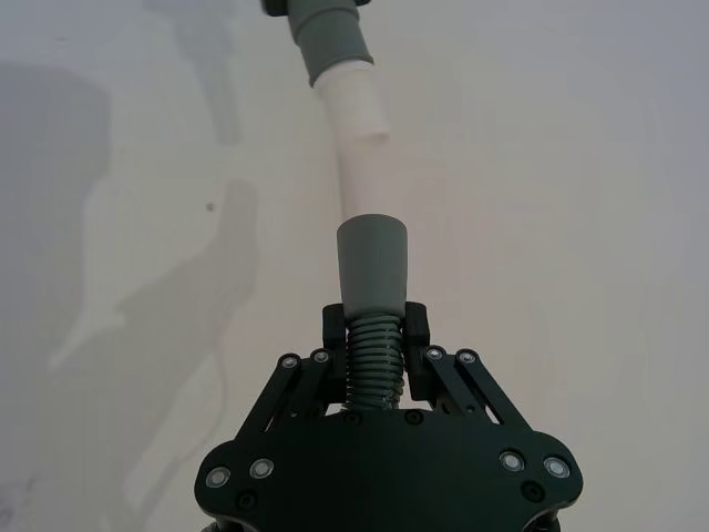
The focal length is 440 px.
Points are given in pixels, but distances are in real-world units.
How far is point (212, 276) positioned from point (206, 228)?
0.097 feet

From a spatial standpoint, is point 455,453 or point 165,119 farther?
point 165,119

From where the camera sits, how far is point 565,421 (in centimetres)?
34.8

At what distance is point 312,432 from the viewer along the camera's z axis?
0.109m

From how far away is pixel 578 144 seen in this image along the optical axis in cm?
35.5

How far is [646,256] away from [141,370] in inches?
14.68

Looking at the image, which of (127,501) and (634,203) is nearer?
(127,501)

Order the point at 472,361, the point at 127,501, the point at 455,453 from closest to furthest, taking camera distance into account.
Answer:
the point at 455,453 → the point at 472,361 → the point at 127,501

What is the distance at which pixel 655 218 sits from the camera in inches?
13.81

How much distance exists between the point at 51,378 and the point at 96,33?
170mm

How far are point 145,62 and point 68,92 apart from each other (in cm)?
4.8

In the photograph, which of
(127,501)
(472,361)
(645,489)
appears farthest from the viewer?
(645,489)

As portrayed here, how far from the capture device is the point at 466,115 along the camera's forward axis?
1.234ft

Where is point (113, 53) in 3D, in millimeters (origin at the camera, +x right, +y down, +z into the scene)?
(-126, -110, 224)

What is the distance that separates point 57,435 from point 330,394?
0.141 metres

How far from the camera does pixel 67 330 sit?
0.202m

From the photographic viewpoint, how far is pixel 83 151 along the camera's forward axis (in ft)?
0.696

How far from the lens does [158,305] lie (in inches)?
9.43

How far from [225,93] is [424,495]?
0.872 feet

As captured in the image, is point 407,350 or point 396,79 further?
point 396,79

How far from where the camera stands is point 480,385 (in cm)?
13.8

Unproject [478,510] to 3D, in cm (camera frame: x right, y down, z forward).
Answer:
(2.6, 5.2, 9.1)

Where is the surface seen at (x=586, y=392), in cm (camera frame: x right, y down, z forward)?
(18.3, 10.1, 34.4)
